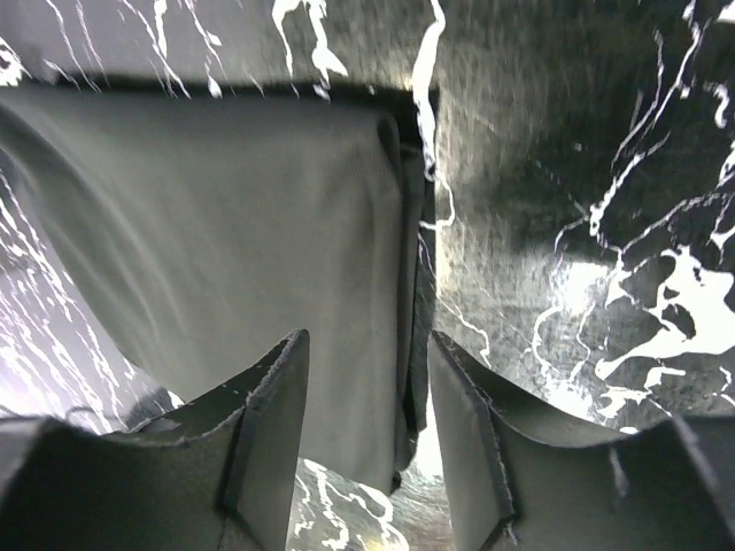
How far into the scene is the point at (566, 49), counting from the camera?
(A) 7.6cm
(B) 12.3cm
B
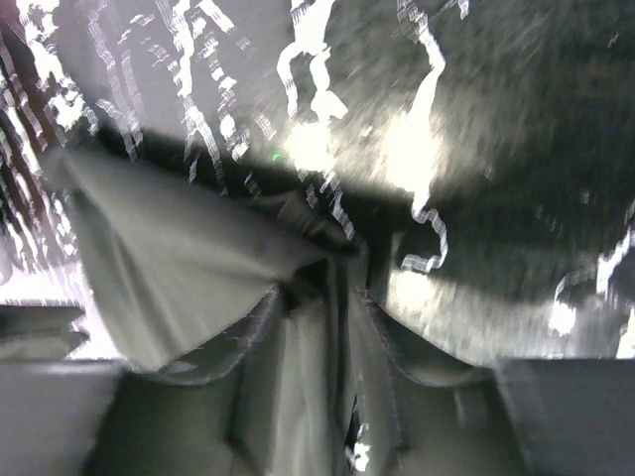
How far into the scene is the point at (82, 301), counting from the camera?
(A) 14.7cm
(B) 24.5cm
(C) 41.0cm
C
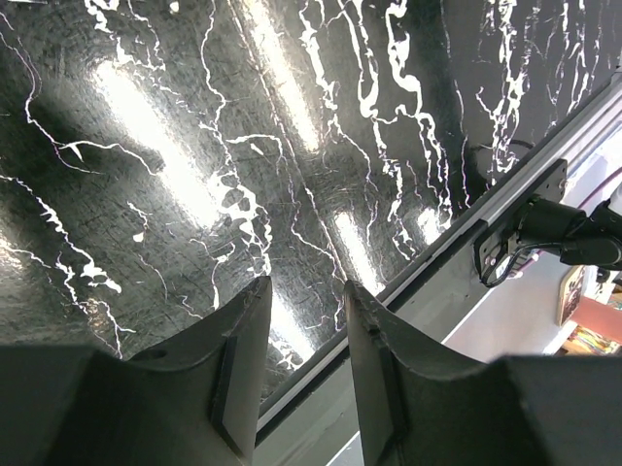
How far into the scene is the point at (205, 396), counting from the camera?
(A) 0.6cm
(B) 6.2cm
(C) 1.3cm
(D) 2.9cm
B
